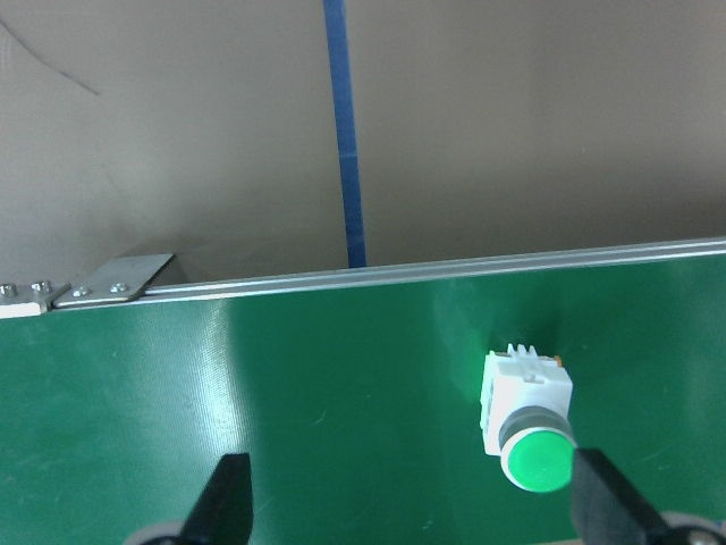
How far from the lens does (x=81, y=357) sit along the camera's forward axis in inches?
8.95

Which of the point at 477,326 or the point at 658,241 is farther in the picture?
the point at 658,241

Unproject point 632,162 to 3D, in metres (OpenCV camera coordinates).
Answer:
(0.148, -0.060, 0.295)

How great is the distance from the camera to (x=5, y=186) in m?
0.270

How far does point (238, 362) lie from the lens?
0.236 metres

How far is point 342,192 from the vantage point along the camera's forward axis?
0.286 m

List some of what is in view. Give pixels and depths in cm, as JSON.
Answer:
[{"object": "button", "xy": [529, 417], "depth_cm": 21.1}]

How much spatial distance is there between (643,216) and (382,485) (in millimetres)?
211

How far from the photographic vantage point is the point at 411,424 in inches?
9.97

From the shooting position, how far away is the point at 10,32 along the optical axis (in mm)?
251

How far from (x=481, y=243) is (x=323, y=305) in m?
0.114

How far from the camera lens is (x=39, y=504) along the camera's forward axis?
0.812ft

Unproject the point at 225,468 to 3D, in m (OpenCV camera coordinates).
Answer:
(-0.037, 0.051, 0.133)

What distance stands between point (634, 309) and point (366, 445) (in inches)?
5.63

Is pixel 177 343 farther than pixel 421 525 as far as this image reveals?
No

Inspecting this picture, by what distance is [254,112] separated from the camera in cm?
27.1

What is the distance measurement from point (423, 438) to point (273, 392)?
0.077 metres

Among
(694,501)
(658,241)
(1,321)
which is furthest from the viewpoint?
(658,241)
